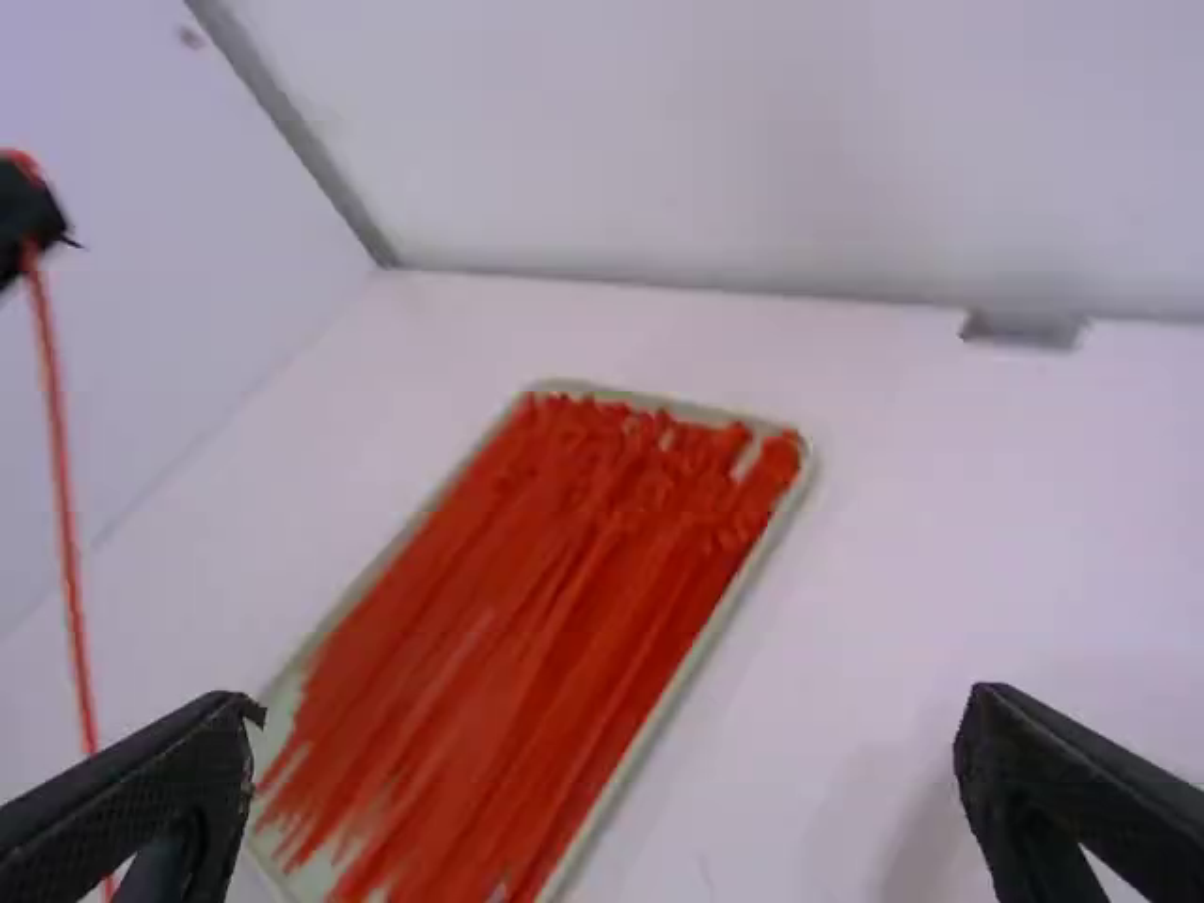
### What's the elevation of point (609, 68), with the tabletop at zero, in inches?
Its height is 7.1 inches.

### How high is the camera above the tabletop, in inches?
The camera is at 13.6 inches.

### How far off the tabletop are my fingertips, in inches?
I'd estimate 10.3 inches.

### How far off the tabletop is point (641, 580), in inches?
It's 0.6 inches up.

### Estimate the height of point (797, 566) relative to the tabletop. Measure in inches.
It's 0.0 inches up.

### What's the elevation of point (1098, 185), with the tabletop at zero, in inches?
It's 3.0 inches up.

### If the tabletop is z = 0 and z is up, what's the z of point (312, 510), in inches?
It's 0.0 inches up.

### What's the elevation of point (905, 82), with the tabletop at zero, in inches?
It's 5.7 inches up.

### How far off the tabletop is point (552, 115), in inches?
Its height is 6.0 inches.

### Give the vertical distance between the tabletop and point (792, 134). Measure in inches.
Its height is 4.7 inches.

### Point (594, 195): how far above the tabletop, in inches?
Its height is 3.1 inches.

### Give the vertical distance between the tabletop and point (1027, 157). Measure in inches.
Its height is 3.7 inches.

